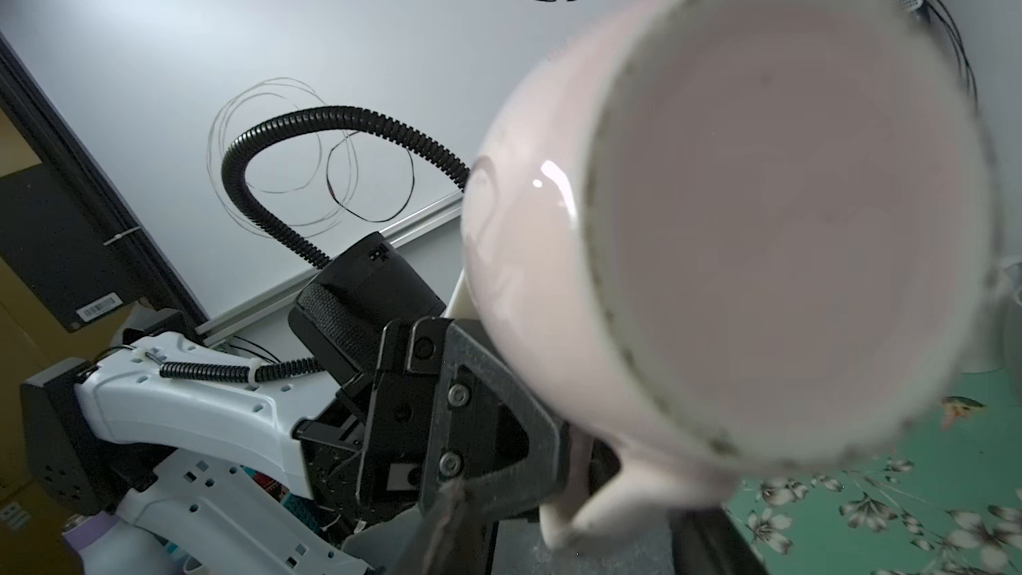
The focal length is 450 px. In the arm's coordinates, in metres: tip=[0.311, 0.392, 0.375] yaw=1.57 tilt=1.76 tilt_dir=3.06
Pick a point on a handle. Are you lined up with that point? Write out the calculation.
Handle: at (672, 491)
Going straight down, the gripper lands at: (581, 521)
Gap right in the picture ≈ 0.023 m
Gap up in the picture ≈ -0.023 m (as if seen from straight overhead; perspective puts the point's pixel above the landing spot)
Picture right, in the arm's axes = (cos(yaw), sin(yaw)) = (cos(1.57), sin(1.57)) = (0.001, 1.000)
Picture up, in the arm's axes = (-sin(yaw), cos(yaw)) = (-1.000, 0.001)
Move = gap right · picture right + gap up · picture up = 0.023 · (0.001, 1.000) + (-0.023) · (-1.000, 0.001) = (0.023, 0.023) m
Target = tip + move = (0.311, 0.392) + (0.023, 0.023) = (0.334, 0.415) m
Distance to move = √(0.023² + 0.023²) = 0.033 m
Lined up (within 0.02 m)? 0.033 ≥ 0.02, so no
